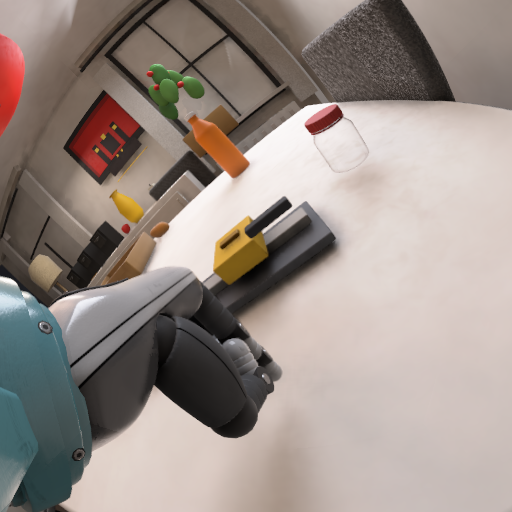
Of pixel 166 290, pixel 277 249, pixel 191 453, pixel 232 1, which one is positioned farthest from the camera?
pixel 232 1

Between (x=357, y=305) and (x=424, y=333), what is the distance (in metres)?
0.063

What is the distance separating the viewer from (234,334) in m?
0.141

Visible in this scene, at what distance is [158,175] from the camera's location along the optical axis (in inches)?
100.00

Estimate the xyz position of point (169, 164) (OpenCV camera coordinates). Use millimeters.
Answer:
(-957, -1012, 2492)

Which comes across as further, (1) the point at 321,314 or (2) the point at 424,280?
(1) the point at 321,314

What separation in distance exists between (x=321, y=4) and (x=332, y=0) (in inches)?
5.56

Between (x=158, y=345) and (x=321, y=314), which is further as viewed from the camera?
(x=321, y=314)

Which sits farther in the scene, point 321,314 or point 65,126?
point 65,126

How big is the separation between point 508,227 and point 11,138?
335.2 centimetres

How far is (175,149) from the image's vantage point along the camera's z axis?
2.251 meters

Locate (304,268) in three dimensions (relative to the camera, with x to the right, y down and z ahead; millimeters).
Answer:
(53, 14, 264)

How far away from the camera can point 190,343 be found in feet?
0.258

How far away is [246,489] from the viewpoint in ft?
0.414

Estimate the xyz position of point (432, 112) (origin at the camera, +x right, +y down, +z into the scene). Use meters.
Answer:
(0.282, -0.229, 0.277)

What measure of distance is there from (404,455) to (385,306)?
109mm

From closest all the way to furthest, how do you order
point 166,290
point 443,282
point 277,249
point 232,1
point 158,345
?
point 158,345, point 166,290, point 443,282, point 277,249, point 232,1

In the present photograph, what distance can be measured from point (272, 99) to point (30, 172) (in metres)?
3.230

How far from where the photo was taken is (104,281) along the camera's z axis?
41.64 inches

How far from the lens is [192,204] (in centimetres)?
109.3

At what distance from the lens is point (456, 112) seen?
0.766 feet

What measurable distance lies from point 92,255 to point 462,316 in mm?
2634

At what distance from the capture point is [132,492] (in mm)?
173
